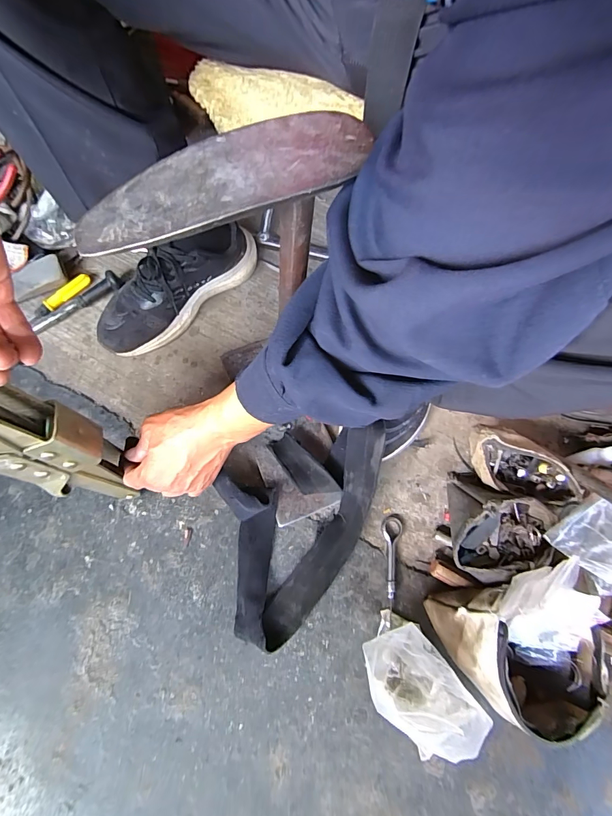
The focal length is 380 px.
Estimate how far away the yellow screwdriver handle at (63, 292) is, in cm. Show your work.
Opposite edges: (45, 308), (90, 276)
Actual size ≈ 8.2 cm
Size in the image = √((90 - 45)² + (308 - 276)²) = 55 px
Distance from the camera = focal length × actual size / size in the image = 380 × 8.2 / 55 = 56.7 cm
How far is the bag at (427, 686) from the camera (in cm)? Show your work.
Opposite edges: (373, 639), (471, 760)
Actual size ≈ 15.2 cm
Size in the image = √((471 - 373)² + (760 - 639)²) = 156 px
Distance from the camera = focal length × actual size / size in the image = 380 × 15.2 / 156 = 37.0 cm
